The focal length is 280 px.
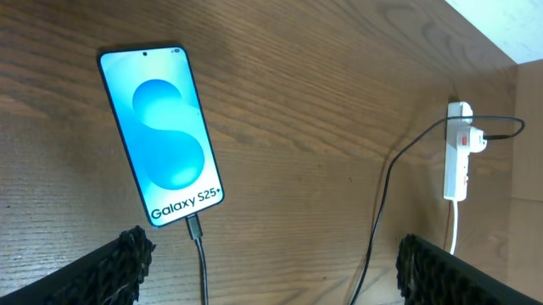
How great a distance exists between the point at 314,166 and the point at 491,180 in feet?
2.101

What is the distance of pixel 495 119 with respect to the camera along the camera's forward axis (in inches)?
28.95

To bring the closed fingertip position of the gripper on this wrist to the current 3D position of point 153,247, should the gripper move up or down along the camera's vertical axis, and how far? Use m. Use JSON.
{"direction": "down", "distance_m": 0.053}

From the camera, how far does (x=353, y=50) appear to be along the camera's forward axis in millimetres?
405

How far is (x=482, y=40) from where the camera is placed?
682 millimetres

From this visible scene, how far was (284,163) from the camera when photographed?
1.104ft

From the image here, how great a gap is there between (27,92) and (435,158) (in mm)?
620

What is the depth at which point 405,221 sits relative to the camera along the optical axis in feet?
1.611

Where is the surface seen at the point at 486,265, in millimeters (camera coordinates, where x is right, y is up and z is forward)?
(558, -297, 716)

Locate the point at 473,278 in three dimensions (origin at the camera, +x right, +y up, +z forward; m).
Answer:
(0.049, -0.031, 0.067)

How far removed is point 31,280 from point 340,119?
36.3 centimetres

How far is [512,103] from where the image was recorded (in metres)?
0.818

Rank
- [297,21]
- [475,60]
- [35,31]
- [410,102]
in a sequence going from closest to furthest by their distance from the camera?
[35,31] < [297,21] < [410,102] < [475,60]

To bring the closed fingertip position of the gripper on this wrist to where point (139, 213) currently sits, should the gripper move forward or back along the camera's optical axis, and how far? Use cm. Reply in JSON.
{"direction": "forward", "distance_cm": 15.0}

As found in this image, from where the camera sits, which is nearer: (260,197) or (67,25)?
(67,25)

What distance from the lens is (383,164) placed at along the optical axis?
1.483 ft

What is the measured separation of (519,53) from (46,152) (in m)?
1.076

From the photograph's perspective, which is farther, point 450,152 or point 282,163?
point 450,152

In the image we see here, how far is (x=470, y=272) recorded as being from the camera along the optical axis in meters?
0.069

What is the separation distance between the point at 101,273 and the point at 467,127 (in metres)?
0.633

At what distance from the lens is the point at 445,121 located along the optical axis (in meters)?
0.574

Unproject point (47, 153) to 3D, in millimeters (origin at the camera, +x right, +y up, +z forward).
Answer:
(-173, -1, 208)

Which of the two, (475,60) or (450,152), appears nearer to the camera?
(450,152)

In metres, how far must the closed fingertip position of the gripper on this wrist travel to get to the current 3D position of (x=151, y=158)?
0.184

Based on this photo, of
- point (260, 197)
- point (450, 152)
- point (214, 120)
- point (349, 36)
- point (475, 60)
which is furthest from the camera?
point (475, 60)

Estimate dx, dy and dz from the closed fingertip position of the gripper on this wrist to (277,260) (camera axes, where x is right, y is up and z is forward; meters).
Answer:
(0.005, -0.097, 0.238)

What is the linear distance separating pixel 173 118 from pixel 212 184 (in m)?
0.074
